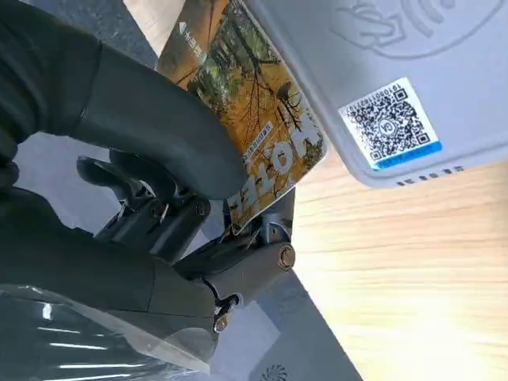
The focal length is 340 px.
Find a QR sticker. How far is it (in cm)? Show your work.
Location: (385, 118)
Endpoints: (359, 145), (425, 112)
Size in pixels = sqrt((425 - 359)**2 + (145 - 112)**2) = 74 px
Physical size ~ 2.2 cm
Distance from the camera = focal length * physical size / size in pixels = 340 * 2.2 / 74 = 10.1 cm
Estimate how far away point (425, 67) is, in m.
0.09
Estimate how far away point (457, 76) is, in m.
0.09
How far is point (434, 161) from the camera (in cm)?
10.5
